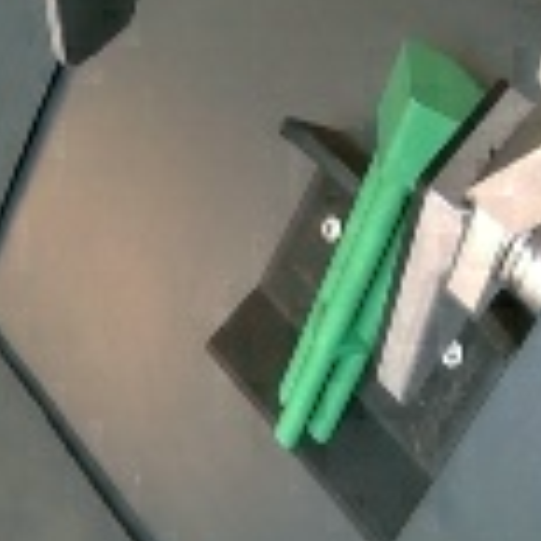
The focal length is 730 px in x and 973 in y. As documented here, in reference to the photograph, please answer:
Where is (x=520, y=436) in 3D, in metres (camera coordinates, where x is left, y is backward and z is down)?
(-0.119, -0.359, 0.060)

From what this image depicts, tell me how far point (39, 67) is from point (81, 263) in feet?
0.314

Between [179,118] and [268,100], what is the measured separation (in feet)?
0.185

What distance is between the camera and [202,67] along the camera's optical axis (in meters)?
0.418

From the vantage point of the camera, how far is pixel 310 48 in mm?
392

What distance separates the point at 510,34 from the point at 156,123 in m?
0.197

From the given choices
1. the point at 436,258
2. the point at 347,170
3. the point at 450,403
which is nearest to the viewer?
the point at 436,258

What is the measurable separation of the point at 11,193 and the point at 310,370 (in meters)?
0.255

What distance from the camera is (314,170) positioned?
1.293 ft

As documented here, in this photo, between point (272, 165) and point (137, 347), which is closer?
point (272, 165)

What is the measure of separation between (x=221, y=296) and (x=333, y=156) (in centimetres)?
11.9

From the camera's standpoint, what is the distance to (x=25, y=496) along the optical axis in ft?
1.462

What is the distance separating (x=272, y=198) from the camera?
40.5 cm

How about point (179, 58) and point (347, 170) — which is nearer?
point (347, 170)

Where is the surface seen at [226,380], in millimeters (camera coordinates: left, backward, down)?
(26, -421, 48)

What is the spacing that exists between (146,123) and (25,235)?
0.362 ft

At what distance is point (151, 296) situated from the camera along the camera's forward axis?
0.439m

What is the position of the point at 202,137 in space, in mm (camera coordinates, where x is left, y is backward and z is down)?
(40, -420, -57)

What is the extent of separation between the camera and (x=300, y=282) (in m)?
0.392

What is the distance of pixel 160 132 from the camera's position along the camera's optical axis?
1.415 ft

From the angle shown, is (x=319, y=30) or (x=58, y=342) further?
(x=58, y=342)

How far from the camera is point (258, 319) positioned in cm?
39.3

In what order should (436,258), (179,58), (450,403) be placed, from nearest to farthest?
(436,258) → (450,403) → (179,58)
